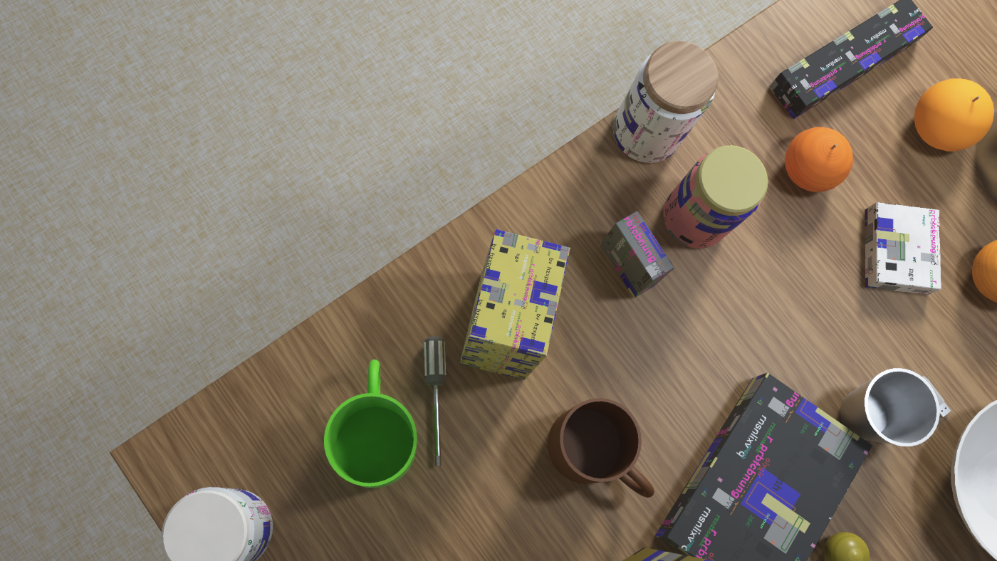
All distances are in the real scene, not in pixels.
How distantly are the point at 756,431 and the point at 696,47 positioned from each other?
381mm

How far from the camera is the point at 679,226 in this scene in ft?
3.130

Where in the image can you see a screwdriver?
[435, 381]

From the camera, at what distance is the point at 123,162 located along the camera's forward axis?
184.7cm

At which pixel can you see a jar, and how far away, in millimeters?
(217, 526), 753 millimeters

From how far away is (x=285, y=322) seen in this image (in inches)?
70.90

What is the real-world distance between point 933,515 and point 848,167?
37.1cm

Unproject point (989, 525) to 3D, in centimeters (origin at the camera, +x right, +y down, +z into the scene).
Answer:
(50.5, 25.2, 94.1)

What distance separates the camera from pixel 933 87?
3.308 ft

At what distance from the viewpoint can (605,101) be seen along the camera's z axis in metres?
1.977

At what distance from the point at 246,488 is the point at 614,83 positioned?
136.1 cm

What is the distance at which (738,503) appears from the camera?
0.885 metres

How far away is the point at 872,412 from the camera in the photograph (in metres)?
0.961

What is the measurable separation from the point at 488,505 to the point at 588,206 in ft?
1.090

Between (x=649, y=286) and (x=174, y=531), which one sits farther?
(x=649, y=286)

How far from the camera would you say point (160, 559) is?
5.505 ft

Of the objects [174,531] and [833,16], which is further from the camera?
[833,16]

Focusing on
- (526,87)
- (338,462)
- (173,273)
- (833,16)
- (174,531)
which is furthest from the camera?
(526,87)

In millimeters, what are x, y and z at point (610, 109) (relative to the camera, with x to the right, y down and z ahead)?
(242, -369, 1974)
